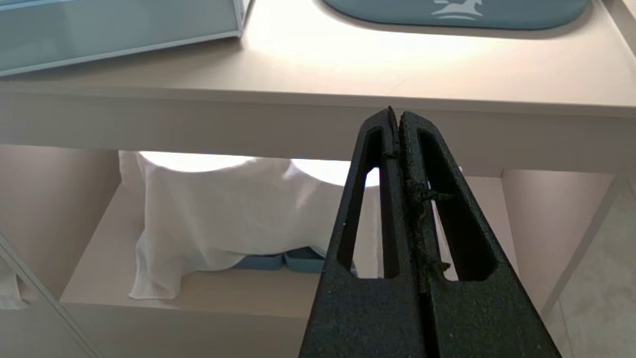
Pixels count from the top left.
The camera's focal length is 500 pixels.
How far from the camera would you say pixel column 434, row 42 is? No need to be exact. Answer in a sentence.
The photo places pixel column 434, row 42 at a depth of 533 mm.
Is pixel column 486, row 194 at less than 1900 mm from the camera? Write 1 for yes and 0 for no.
1
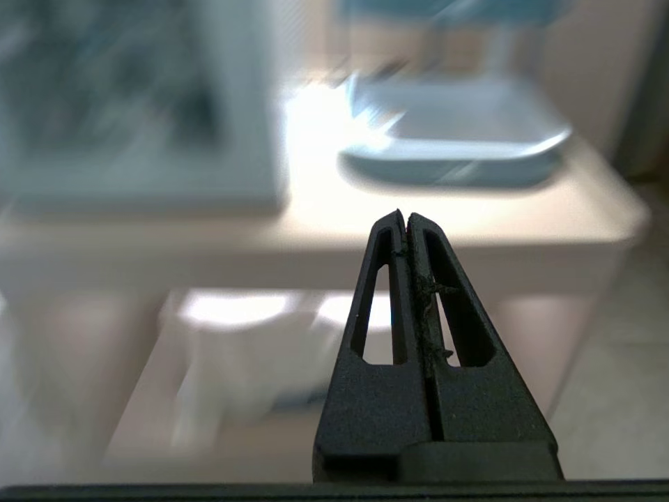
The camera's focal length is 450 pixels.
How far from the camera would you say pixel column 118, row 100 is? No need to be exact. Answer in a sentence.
The photo places pixel column 118, row 100 at a depth of 532 mm.
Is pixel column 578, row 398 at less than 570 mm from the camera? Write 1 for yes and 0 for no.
0
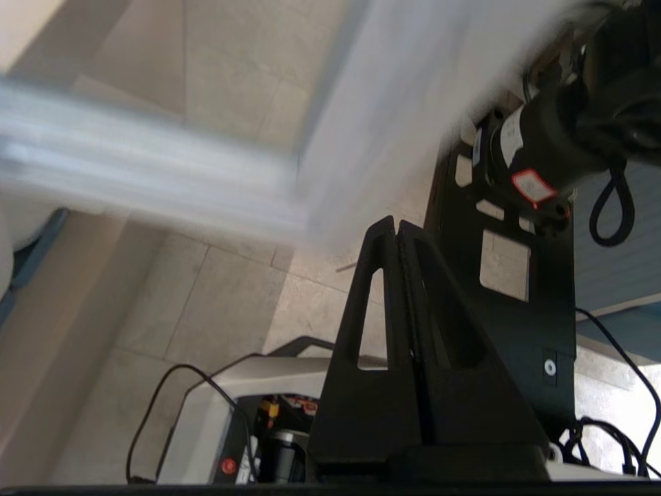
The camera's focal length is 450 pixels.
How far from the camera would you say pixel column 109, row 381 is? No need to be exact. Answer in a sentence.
The photo places pixel column 109, row 381 at a depth of 1143 mm.
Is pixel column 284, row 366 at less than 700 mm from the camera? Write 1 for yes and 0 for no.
0
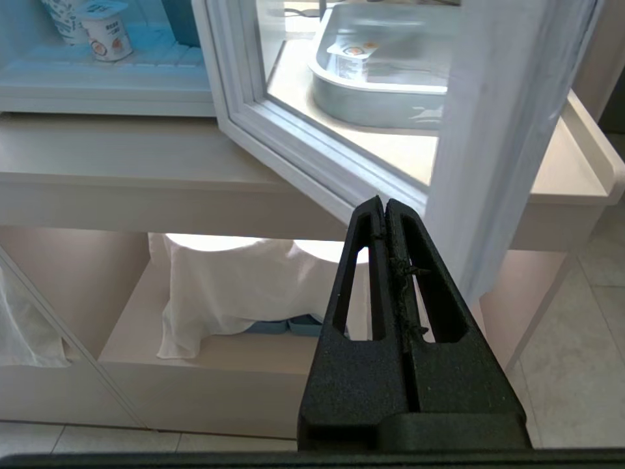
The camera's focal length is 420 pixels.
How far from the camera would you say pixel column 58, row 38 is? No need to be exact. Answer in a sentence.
The photo places pixel column 58, row 38 at a depth of 665 mm.
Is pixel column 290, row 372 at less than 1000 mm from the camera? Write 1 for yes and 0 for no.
1
